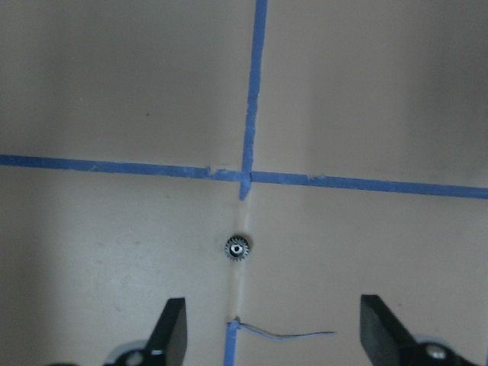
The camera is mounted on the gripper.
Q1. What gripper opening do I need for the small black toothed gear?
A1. The small black toothed gear is roughly 23 mm across.

